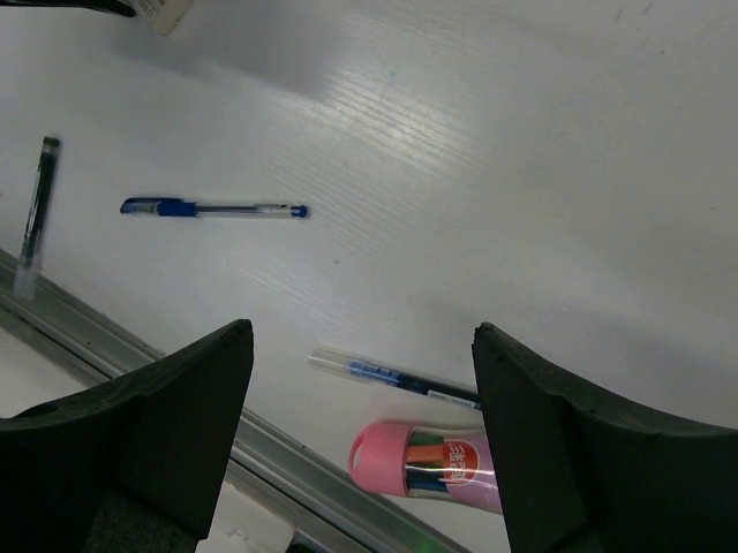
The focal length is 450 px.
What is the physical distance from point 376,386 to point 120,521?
233mm

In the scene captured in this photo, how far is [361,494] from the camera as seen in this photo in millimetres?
324

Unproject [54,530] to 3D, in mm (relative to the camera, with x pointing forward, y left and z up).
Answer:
(64, 46, -37)

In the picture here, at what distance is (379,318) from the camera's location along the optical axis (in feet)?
0.964

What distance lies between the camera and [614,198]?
0.795 feet

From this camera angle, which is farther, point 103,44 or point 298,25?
point 103,44

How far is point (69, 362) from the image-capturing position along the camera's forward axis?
0.385 metres

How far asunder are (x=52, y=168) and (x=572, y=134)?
37.8cm

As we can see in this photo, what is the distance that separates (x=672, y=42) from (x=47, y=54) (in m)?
0.414

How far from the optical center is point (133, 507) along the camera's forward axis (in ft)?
0.260

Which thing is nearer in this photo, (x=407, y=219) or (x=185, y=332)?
(x=407, y=219)

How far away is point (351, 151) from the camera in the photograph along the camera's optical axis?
0.280 m

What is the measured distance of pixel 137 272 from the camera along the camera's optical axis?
347mm

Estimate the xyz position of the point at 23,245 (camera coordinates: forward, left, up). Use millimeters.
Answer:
(368, 293, 22)

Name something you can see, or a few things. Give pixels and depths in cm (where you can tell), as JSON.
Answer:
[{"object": "clear blue pen", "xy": [392, 377]}, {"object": "pink tube", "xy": [430, 459], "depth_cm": 26.4}]

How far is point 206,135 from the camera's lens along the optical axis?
0.308 meters

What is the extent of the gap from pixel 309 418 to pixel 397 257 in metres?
0.135

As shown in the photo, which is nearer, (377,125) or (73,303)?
(377,125)
